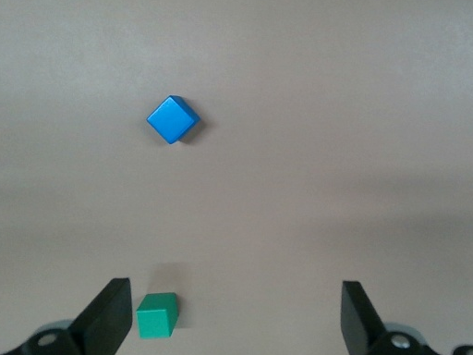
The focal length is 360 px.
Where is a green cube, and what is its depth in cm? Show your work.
Pixel: (157, 314)
Opposite edges: (157, 293), (157, 337)
Size in the image = 337 − 293 = 44 px
Actual size ≈ 6.7 cm
Distance from the camera = focal length × actual size / size in the image = 360 × 6.7 / 44 = 54.8 cm
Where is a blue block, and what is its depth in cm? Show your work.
Pixel: (174, 116)
Opposite edges: (159, 105), (187, 132)
Size in the image = √((187 − 159)² + (132 − 105)²) = 39 px
Actual size ≈ 5.3 cm
Distance from the camera = focal length × actual size / size in the image = 360 × 5.3 / 39 = 48.9 cm
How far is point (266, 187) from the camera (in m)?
0.56
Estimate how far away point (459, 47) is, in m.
0.52
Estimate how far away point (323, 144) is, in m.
0.55
